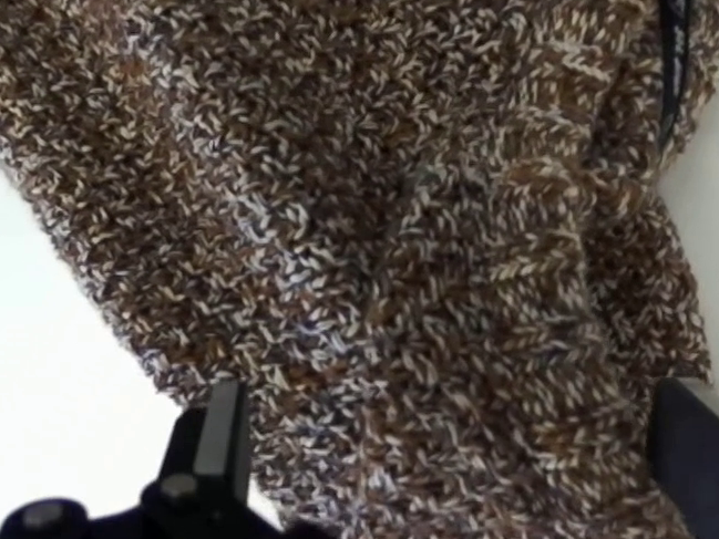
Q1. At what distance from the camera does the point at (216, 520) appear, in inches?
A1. About 4.1 in

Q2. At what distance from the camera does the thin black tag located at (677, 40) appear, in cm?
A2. About 20.4 cm

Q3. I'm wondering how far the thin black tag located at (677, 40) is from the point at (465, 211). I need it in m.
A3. About 0.075 m

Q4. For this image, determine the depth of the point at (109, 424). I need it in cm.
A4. About 36.4 cm

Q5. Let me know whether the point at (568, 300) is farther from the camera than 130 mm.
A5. Yes

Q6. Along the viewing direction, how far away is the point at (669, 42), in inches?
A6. About 8.0 in

